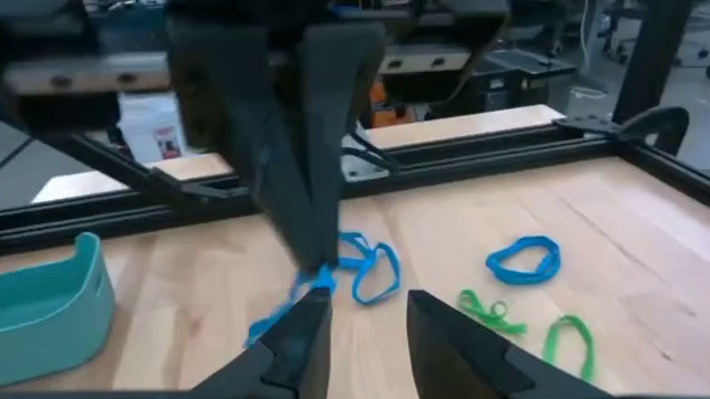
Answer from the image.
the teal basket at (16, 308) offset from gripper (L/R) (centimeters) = left 28.1
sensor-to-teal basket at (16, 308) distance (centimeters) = 35.1
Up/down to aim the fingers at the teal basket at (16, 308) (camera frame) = down
